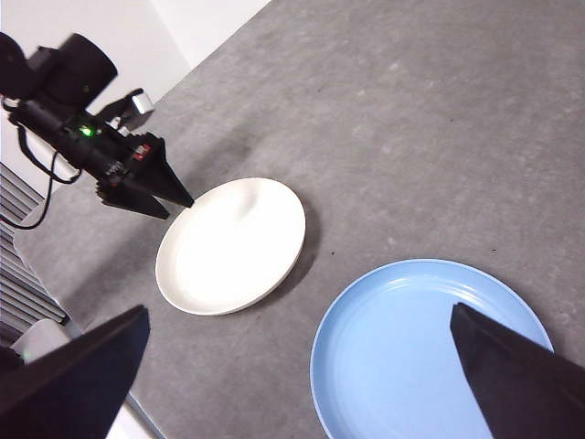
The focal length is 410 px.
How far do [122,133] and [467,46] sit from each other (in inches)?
19.39

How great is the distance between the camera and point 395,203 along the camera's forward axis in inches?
18.98

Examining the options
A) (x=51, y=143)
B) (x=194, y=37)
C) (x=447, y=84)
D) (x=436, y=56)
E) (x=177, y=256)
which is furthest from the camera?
(x=194, y=37)

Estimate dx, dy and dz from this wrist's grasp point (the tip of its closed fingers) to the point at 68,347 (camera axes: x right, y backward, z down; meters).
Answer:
(-0.054, 0.029, 0.000)

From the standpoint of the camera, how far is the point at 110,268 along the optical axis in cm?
58.3

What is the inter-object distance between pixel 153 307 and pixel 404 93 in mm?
447

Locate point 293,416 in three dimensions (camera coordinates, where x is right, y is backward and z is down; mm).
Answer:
(-5, -381, 183)

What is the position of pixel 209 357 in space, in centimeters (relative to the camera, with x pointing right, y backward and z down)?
(-9.7, -44.8, 15.1)

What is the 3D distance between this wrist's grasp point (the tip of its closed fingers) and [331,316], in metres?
0.289

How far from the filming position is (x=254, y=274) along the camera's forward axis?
0.482 m

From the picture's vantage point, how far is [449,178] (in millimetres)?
477

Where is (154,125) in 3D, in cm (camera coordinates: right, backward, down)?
(-27.3, -77.4, -17.3)

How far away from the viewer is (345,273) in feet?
1.475

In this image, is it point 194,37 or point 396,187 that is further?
point 194,37

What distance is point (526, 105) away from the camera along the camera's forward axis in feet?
1.649

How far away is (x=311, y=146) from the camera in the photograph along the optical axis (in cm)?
59.3

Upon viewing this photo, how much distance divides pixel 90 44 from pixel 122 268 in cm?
29.7

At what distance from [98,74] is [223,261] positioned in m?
0.246

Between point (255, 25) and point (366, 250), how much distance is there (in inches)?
25.03

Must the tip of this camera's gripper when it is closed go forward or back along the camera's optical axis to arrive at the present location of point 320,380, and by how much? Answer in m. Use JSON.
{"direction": "forward", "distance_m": 0.254}

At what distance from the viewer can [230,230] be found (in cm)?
54.2

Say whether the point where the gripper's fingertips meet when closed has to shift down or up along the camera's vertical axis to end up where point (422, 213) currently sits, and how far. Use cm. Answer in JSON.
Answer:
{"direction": "up", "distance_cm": 3.5}

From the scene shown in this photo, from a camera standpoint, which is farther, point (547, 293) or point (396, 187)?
point (396, 187)

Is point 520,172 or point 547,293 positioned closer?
point 547,293

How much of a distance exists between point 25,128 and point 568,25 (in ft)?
2.254

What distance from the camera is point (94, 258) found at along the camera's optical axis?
0.606 metres

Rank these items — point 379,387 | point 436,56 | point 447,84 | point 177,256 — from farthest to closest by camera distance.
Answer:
point 436,56 → point 447,84 → point 177,256 → point 379,387
